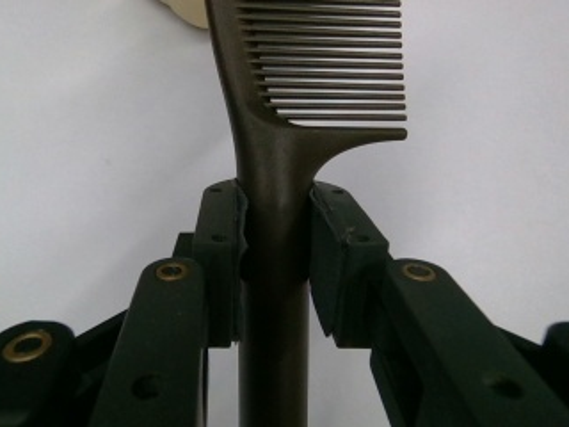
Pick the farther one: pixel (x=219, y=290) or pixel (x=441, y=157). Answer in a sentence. Seen from the camera, of pixel (x=219, y=290) and pixel (x=441, y=157) the further one is pixel (x=441, y=157).
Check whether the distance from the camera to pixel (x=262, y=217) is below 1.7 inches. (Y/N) N.
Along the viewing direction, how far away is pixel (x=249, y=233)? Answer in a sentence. The range from the camera to pixel (x=249, y=233) is 3.9 inches.
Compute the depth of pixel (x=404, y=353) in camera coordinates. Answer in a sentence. Looking through the camera, pixel (x=404, y=353) is about 2.9 inches away.
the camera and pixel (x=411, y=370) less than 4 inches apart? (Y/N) Y.
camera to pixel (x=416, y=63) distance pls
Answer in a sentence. The distance between the lens and pixel (x=416, y=63) is 8.3 inches.
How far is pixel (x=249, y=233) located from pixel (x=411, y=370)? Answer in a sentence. Measured in 3D, the distance from pixel (x=249, y=233) to pixel (x=411, y=370) is 1.9 inches.
